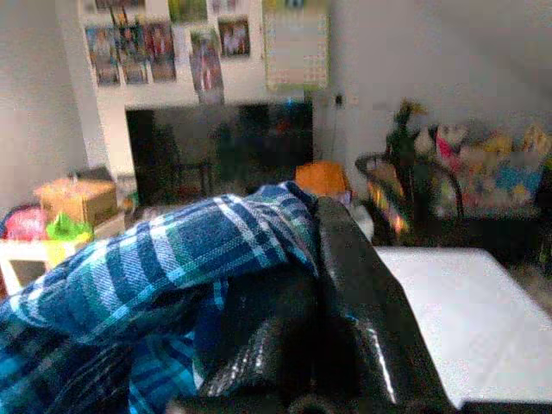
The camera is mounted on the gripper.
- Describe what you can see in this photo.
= A piece of blue plaid fabric is right in front of the camera, next to the dark parts of a gripper. Behind it is a room with a large dark TV screen, a white table surface, and pictures and a calendar on the wall. There is a cardboard box on the left and a pile of colorful toys on the right.
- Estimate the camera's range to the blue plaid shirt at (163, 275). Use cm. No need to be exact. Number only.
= 6
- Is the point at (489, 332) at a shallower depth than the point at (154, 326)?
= Nope
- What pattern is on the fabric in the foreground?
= Plaid, with crossing light and dark stripes
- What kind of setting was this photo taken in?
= An indoor room that looks like a home
